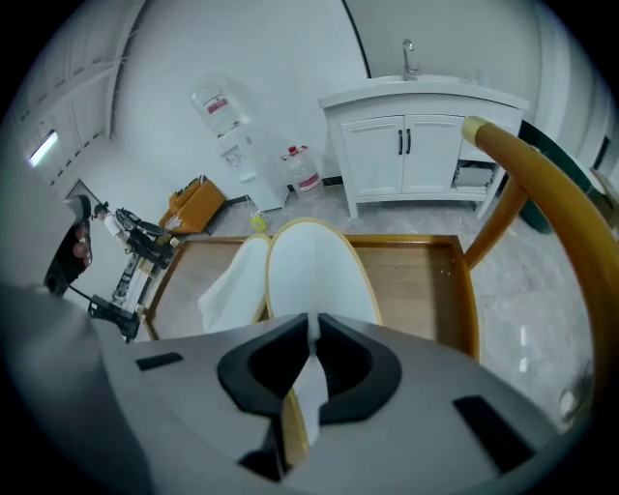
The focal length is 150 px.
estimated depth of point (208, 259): 0.29 m.
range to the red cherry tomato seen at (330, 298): Not visible.
